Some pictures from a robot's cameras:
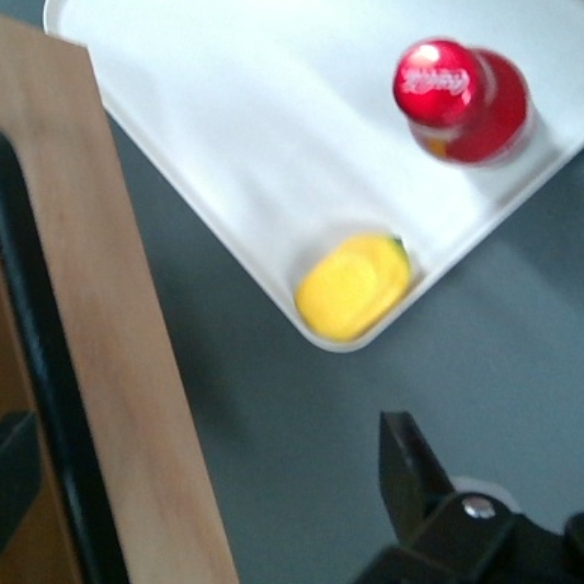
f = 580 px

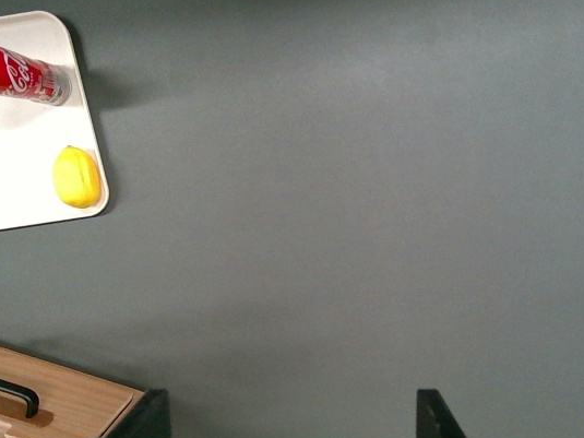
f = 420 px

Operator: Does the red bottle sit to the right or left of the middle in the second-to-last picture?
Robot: right
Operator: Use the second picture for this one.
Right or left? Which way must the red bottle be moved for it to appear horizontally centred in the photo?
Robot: right
